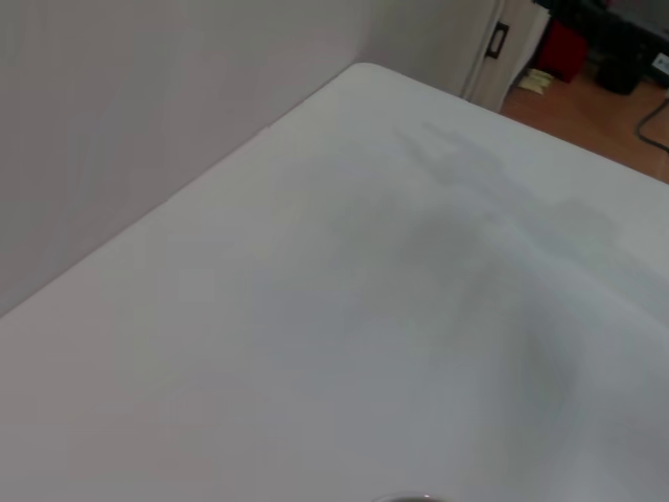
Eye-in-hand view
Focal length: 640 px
the spot at [416, 484] range from camera: 0.35 m.
the spot at [583, 284] farther than the spot at [217, 21] by: 0.08 m.
range to the spot at [541, 365]: 0.44 m.
the spot at [528, 192] vs the spot at [487, 375] nearer: The spot at [487, 375].
distance the spot at [541, 365] to the spot at [217, 21]: 0.32 m.
